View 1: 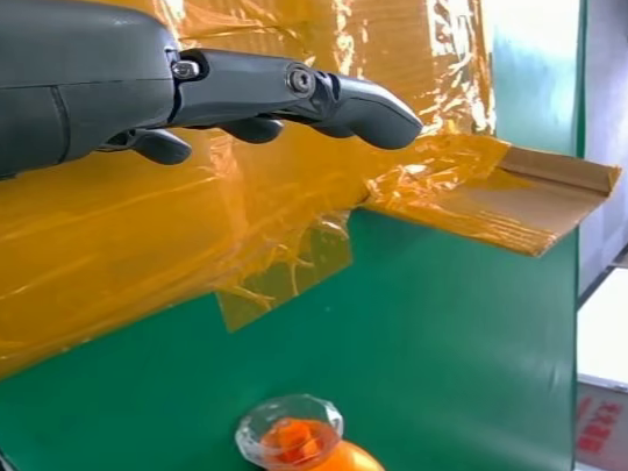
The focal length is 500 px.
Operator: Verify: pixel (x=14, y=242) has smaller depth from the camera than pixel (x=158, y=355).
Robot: yes
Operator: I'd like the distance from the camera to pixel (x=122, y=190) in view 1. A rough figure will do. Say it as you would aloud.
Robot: twenty-two centimetres
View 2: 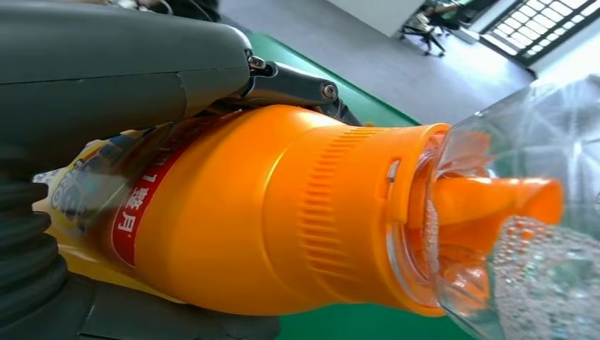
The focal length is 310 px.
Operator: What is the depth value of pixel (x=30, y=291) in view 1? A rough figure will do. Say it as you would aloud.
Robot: nineteen centimetres
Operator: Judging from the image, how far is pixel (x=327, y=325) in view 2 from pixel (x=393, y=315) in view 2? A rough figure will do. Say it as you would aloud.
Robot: eight centimetres
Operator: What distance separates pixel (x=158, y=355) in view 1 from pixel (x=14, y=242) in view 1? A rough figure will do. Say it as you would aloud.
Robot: nine centimetres
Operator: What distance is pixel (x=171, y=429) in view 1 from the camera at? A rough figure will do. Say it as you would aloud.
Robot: twenty-five centimetres
